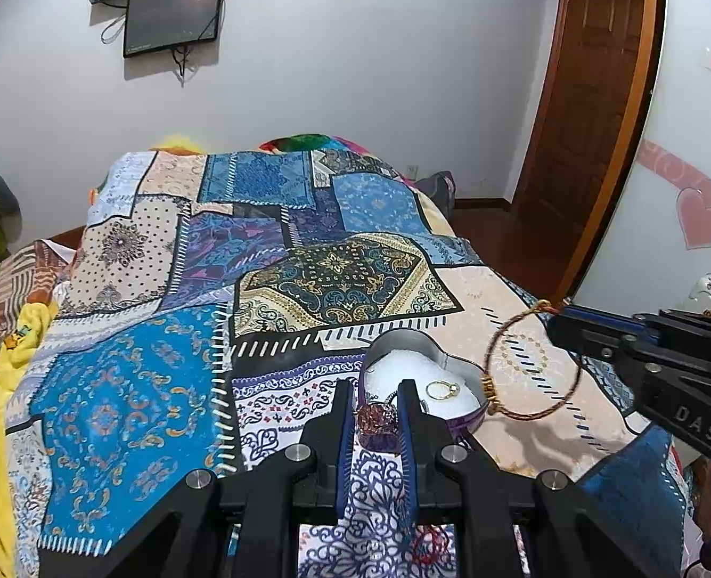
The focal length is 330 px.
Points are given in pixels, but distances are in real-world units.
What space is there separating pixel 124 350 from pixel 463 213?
2.114m

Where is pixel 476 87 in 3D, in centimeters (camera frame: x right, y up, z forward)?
(67.2, 117.6, 153.7)

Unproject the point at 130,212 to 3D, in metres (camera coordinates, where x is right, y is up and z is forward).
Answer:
(-0.428, 0.150, 0.503)

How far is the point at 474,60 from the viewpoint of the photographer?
1.413 meters

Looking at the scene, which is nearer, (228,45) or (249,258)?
(249,258)

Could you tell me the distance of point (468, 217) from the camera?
2033 millimetres

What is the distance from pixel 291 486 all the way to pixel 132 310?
1.477ft

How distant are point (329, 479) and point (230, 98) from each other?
1.484 m

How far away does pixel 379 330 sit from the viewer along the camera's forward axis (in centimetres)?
30.4

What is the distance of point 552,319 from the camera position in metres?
0.145

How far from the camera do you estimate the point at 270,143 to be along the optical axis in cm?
77.8

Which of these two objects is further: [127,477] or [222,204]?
[222,204]

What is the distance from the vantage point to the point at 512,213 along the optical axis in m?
2.093

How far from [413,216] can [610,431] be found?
60.1 centimetres

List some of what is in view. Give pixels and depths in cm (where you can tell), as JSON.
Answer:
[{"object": "small glittery red-purple ornament", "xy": [375, 418]}, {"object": "gold ring", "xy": [442, 389]}, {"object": "heart-shaped box", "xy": [404, 341], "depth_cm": 26.5}, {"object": "patchwork quilt", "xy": [164, 391], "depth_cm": 23.6}, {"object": "red-and-gold cord bracelet", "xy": [532, 365]}, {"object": "wooden door", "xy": [590, 98], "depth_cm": 124.4}]

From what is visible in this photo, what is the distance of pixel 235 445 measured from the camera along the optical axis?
0.665ft

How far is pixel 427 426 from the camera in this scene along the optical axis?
88mm
